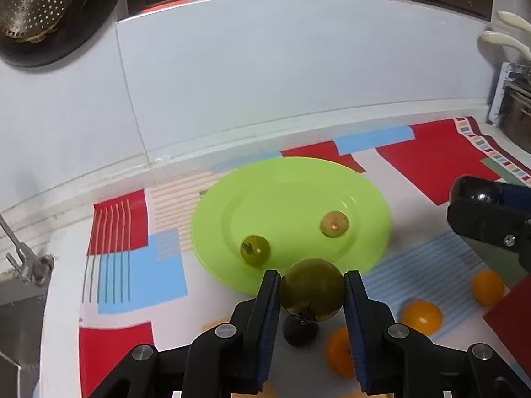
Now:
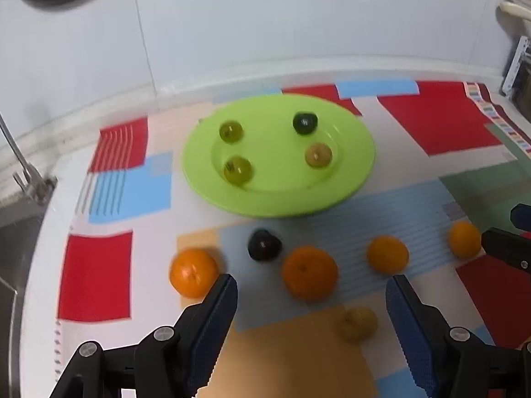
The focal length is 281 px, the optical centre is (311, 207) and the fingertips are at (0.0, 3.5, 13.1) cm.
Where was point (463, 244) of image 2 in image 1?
[487, 292]
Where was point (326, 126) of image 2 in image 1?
[337, 192]
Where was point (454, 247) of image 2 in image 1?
[479, 296]
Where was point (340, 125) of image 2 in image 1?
[350, 188]
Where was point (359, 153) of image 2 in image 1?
[374, 215]
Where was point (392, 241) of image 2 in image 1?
[421, 302]
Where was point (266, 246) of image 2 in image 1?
[302, 329]
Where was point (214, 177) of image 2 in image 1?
[230, 258]
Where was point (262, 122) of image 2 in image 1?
[270, 193]
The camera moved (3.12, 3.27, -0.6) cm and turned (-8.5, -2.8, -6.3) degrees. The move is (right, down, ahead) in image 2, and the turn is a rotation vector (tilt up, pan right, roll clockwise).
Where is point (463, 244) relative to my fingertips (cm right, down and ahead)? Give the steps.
Match in image 1: (487, 292)
Lens distortion: too large to triangulate
Estimated depth ~ 22.4 cm
Right of the camera ~ 13.6 cm
Down from the camera ~ 3.3 cm
Offset = (right, down, depth) - fingertips = (13.6, 3.3, 22.4) - (0.0, 3.5, 13.1) = (13.6, -0.2, 9.3) cm
Between the fingers? no
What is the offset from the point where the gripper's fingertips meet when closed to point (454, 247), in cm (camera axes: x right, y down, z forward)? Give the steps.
Match in image 1: (479, 296)
Lens distortion: too large to triangulate
Estimated depth ~ 23.0 cm
Right of the camera ~ 13.0 cm
Down from the camera ~ 3.6 cm
Offset = (right, down, depth) - fingertips = (13.0, 3.6, 23.0) - (0.0, 3.5, 13.1) = (13.0, 0.1, 9.9) cm
Between the fingers? no
